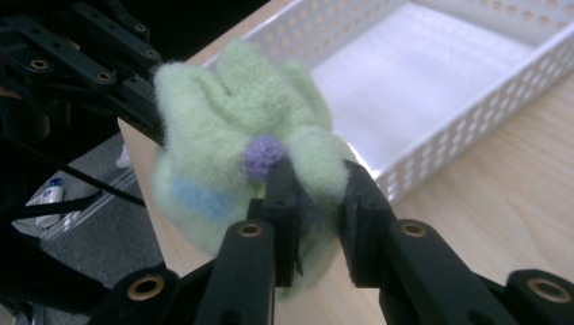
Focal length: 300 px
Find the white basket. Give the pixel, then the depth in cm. [474, 127], 21.1 cm
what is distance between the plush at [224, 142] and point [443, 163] about 19.1 cm
